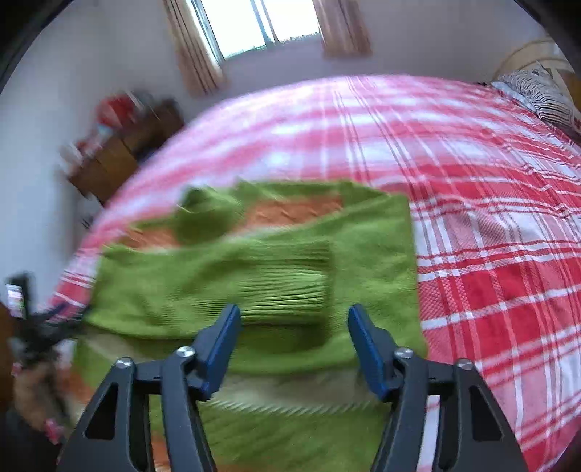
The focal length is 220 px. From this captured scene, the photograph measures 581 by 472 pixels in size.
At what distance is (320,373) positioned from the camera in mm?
124

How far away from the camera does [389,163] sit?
25.7 cm

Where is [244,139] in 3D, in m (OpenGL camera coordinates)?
(-0.106, 0.244, -0.449)

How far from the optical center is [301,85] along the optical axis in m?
0.83

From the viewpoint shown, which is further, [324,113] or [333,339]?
[324,113]

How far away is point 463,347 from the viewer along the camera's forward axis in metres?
0.11

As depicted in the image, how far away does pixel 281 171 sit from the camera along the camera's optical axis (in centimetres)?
30.3

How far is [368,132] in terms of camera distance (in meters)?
0.33

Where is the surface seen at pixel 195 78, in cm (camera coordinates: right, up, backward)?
(-85.0, 150.9, -139.4)

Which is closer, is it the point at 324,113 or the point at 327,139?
the point at 327,139

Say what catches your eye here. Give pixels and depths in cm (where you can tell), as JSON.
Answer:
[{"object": "striped pillow", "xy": [541, 94]}, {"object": "ribbed cuff", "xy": [290, 279], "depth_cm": 16.8}]

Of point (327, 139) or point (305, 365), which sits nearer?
point (305, 365)

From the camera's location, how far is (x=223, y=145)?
0.47 meters

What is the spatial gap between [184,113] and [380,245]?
2.39 metres

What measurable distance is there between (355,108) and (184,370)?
0.57 m

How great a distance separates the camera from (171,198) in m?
0.36

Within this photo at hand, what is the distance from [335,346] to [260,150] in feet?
1.18

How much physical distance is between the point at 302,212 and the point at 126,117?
7.562ft
